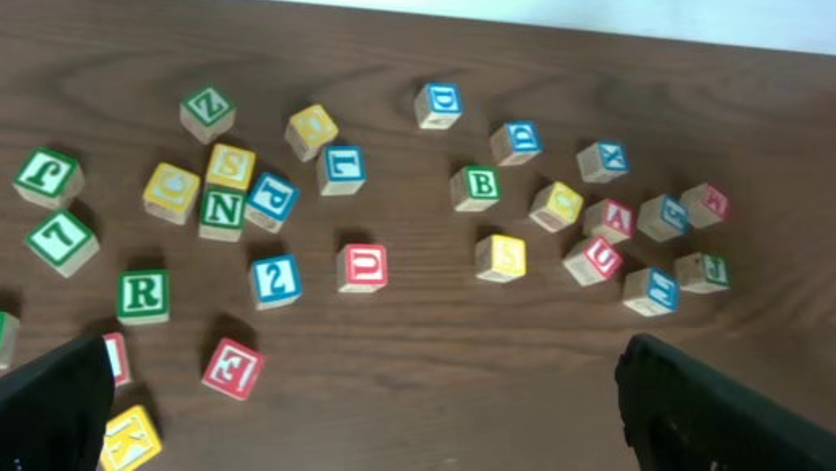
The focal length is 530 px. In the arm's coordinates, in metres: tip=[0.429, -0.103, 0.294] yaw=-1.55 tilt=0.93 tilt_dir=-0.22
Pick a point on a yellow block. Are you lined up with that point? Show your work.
Yellow block: pixel (232, 161)
Spot straight below the gripper: (220, 408)
Offset right in the picture ≈ -0.014 m (as if seen from straight overhead; perspective puts the point's pixel right of the landing spot)
Offset up in the picture ≈ 0.166 m
Picture right, in the arm's axes = (cos(yaw), sin(yaw)) = (cos(-1.55), sin(-1.55)) = (0.021, -1.000)
Picture up, in the arm's axes = (-sin(yaw), cos(yaw)) = (1.000, 0.021)
Move = offset right · picture right + offset up · picture up = -0.014 · (0.021, -1.000) + 0.166 · (1.000, 0.021) = (0.166, 0.017) m
Goal = tip + move = (0.429, -0.103) + (0.166, 0.017) = (0.595, -0.086) m
Distance to move = √(0.166² + 0.017²) = 0.167 m
Lined up (within 0.02 m)? 0.167 ≥ 0.02, so no
